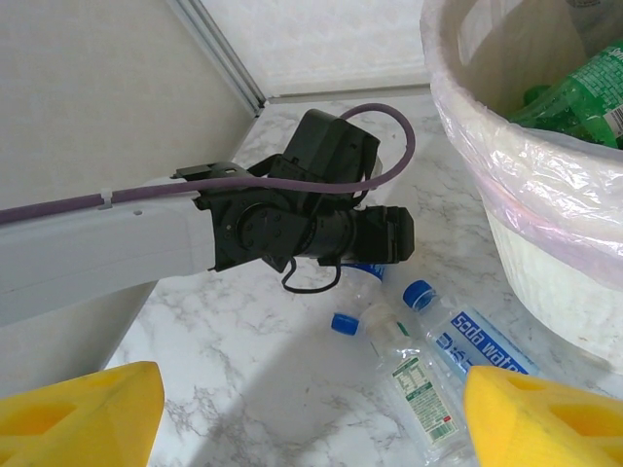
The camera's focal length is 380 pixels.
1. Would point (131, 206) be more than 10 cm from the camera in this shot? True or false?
True.
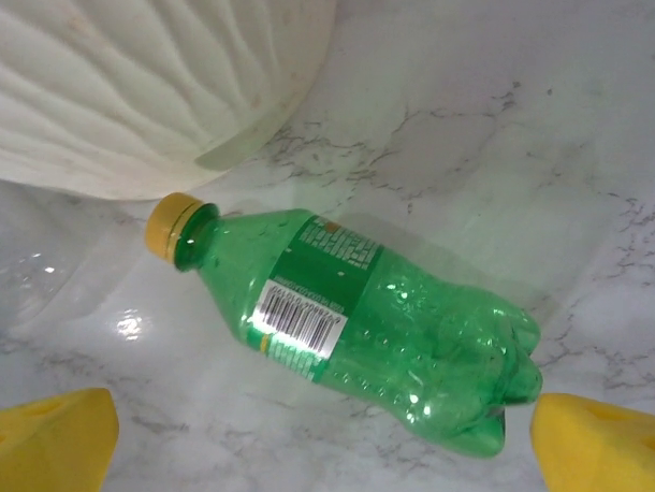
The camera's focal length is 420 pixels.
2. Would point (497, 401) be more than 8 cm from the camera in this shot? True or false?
True.
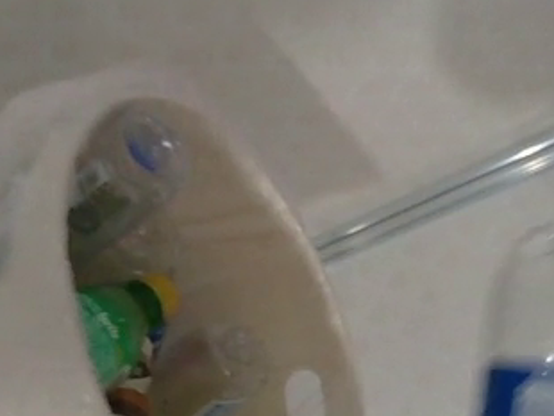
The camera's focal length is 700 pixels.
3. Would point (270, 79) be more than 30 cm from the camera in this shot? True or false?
True.
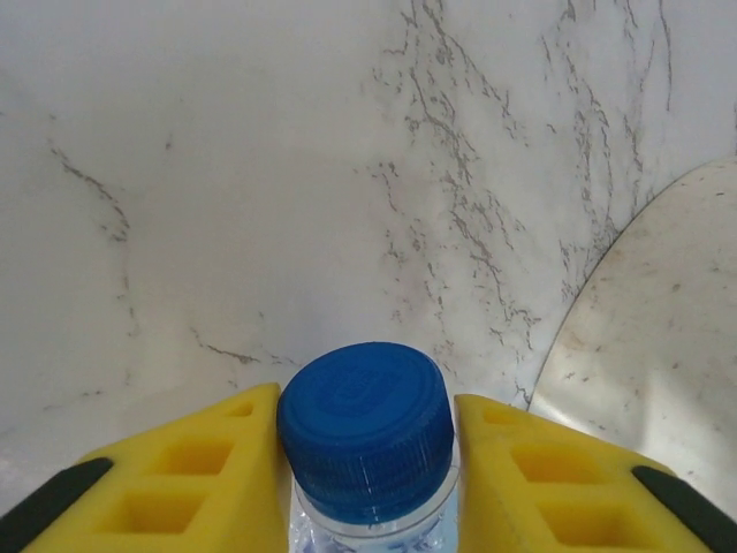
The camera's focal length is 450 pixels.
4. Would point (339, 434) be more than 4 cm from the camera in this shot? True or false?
True.
